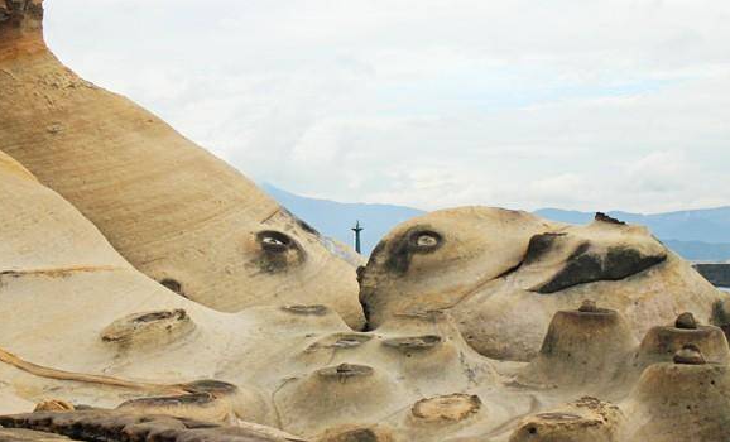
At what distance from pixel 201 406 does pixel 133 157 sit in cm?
480

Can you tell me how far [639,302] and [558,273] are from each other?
1.82 feet

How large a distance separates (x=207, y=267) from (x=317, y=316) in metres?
1.83

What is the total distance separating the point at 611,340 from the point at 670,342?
41 centimetres

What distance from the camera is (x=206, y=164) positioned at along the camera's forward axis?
37.3 feet

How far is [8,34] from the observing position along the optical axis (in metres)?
11.5

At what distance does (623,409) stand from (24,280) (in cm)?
399

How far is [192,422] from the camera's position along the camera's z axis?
4.51 meters

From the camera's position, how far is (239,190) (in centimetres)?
1127

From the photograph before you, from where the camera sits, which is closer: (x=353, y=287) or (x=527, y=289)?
(x=527, y=289)

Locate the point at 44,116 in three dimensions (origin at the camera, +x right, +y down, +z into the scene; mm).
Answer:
(-2718, -884, 11073)

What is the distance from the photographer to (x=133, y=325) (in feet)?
26.2

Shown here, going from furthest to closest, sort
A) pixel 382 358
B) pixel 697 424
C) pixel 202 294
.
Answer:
pixel 202 294
pixel 382 358
pixel 697 424

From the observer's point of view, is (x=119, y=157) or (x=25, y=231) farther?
(x=119, y=157)

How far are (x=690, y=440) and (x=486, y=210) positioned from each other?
3.58 metres

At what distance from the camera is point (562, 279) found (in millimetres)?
8562

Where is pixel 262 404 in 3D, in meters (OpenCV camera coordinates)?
(-0.57, 1.02, 7.29)

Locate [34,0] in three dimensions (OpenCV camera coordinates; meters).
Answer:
(-2.96, -1.97, 11.67)

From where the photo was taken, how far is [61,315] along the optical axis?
8.18 metres

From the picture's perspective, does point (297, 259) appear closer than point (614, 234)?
No

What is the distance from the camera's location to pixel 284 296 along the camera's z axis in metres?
10.2

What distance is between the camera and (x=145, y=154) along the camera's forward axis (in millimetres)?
11059

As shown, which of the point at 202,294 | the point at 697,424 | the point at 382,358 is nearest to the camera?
the point at 697,424
